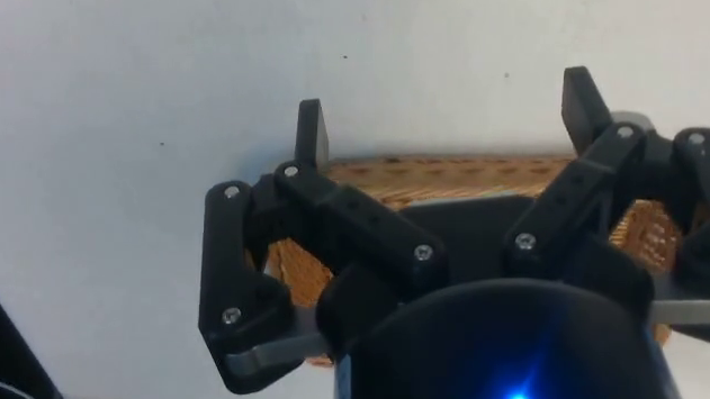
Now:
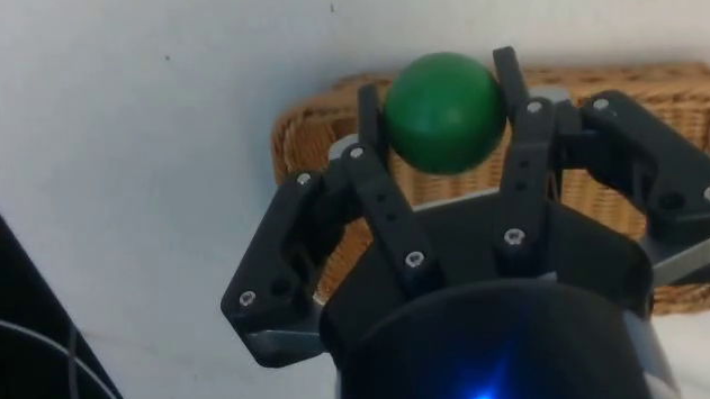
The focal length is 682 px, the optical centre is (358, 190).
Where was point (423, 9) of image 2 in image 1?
[398, 108]
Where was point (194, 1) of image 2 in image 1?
[192, 98]
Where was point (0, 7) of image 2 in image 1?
[4, 99]
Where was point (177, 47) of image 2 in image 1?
[173, 136]
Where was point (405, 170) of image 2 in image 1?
hidden
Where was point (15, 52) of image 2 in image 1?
[15, 138]
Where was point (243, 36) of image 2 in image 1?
[236, 127]
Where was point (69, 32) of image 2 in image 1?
[70, 121]
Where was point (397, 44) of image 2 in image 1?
[374, 135]
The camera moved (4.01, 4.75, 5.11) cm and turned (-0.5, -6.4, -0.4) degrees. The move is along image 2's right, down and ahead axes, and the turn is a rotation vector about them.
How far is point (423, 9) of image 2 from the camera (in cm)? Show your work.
Same point in image 1: (398, 108)
Lens distortion: small
Corrected for the turn = (398, 108) rotated by (0.5, 6.4, 0.4) degrees = (476, 101)
Parallax in y = 101 - 9 = 92 px
Pixels from centre = 101 - 190 = -89 px
Depth = (focal length × move down - pixels from centre × move ahead) / parallax = (682 × 4.75 - (-89) × 5.11) / 92 = (3239.5 - (-454.79)) / 92 = 3694.29 / 92 = 40.2 cm
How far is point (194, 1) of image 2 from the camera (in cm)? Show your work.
Same point in image 1: (192, 98)
Lens distortion: small
Corrected for the turn = (192, 98) rotated by (0.5, 6.4, 0.4) degrees = (271, 93)
Parallax in y = 93 - 1 = 92 px
Pixels from centre = 93 - 190 = -97 px
Depth = (focal length × move down - pixels from centre × move ahead) / parallax = (682 × 4.75 - (-97) × 5.11) / 92 = (3239.5 - (-495.67)) / 92 = 3735.17 / 92 = 40.6 cm
